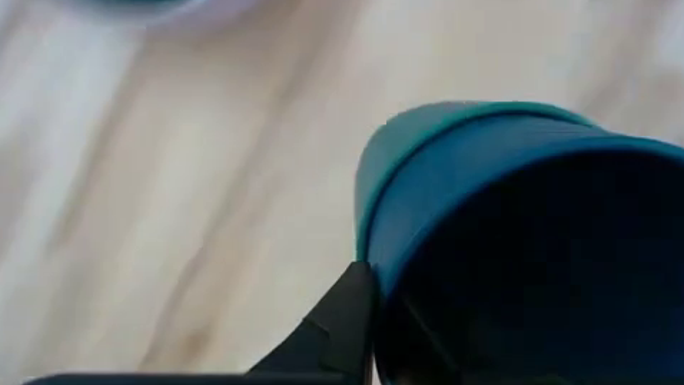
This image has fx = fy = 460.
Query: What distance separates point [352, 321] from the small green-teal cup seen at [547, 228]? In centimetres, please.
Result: 10.5
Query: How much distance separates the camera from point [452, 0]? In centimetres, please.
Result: 31.7
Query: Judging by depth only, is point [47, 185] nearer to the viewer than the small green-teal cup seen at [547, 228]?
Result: No.
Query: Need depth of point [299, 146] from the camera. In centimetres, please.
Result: 32.2
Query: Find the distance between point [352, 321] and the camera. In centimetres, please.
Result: 7.2
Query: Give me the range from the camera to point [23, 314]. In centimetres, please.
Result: 33.3
